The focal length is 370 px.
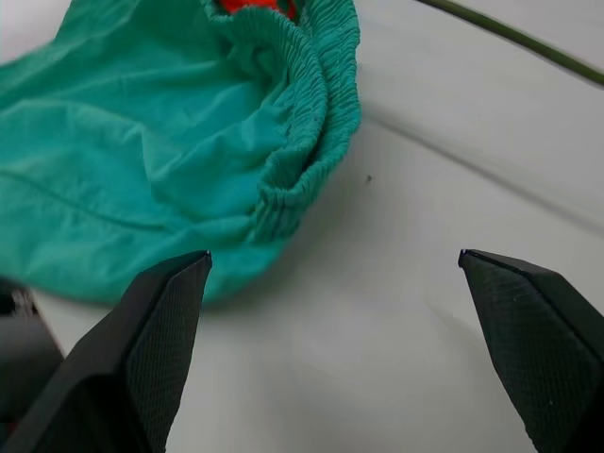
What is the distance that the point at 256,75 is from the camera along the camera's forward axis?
209mm

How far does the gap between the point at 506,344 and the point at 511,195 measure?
125 millimetres

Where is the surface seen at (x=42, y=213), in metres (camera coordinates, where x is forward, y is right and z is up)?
(0.184, -0.126, 0.007)

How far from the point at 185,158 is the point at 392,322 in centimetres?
11.3

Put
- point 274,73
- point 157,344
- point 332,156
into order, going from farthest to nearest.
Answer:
point 274,73
point 332,156
point 157,344

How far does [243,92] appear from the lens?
205mm

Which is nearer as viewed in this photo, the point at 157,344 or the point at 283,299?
the point at 157,344

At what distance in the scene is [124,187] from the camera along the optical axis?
0.186 m

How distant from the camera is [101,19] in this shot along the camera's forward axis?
24.9cm

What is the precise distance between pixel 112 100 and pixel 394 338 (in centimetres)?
20.2

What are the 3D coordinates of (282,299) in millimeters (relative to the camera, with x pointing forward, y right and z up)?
(155, -6, -30)

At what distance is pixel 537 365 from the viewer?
0.229ft

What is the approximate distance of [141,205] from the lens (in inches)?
6.78

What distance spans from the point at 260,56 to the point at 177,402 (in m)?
0.178

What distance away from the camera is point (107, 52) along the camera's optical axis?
238 mm

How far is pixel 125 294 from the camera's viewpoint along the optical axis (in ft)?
0.234

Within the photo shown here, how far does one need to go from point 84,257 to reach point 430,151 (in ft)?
0.589

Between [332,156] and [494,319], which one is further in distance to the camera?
[332,156]

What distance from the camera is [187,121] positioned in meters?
0.207

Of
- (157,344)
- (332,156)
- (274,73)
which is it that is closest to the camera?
(157,344)

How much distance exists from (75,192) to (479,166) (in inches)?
8.24

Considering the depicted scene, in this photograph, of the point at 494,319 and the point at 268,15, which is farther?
the point at 268,15

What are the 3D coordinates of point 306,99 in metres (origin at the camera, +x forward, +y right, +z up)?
(0.152, 0.004, 0.052)
